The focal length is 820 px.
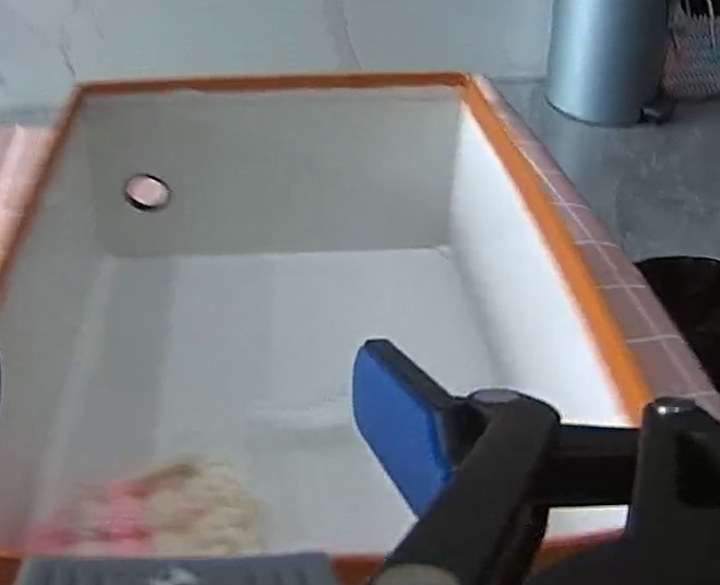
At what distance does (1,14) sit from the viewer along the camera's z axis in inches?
54.86

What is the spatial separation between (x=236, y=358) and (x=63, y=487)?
4.43 inches

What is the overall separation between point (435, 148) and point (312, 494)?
202 mm

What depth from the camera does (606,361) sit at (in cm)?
26.2

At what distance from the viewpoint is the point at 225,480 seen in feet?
0.974

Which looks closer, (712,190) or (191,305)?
(191,305)

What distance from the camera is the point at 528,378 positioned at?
1.137ft

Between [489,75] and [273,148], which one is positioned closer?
[273,148]

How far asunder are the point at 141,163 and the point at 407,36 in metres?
1.257

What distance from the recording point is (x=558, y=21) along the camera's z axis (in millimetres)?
1522

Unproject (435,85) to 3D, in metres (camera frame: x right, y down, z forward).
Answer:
(0.042, -0.107, 0.423)

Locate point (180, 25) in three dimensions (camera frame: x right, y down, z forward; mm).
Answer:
(-338, -510, 1483)

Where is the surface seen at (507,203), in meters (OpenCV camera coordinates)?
(0.067, -0.038, 0.365)

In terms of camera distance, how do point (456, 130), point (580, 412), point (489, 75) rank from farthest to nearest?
point (489, 75) → point (456, 130) → point (580, 412)

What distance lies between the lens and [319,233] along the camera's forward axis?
473 mm

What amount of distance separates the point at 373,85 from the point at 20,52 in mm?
1275

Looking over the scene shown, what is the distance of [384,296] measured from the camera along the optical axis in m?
0.451

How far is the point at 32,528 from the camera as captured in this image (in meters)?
0.304

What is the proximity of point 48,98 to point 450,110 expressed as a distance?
4.292ft

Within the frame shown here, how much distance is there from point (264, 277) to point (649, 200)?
105.3 cm

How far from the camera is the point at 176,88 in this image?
405 mm

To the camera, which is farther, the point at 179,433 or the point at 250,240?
the point at 250,240

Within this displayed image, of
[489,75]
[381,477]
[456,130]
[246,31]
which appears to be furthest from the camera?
[489,75]
